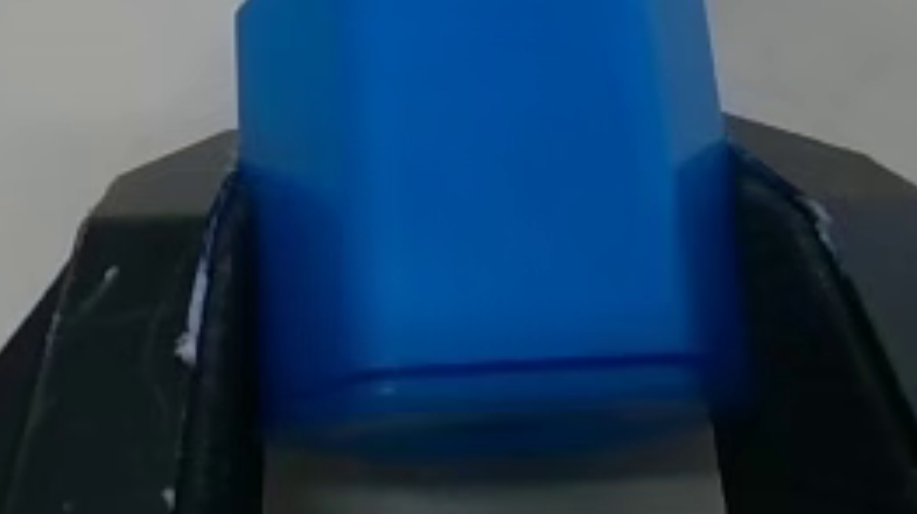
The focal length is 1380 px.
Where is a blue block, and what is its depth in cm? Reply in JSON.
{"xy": [477, 169], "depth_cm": 7.9}
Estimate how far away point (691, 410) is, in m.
0.08
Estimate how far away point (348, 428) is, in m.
0.08
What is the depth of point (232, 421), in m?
0.07
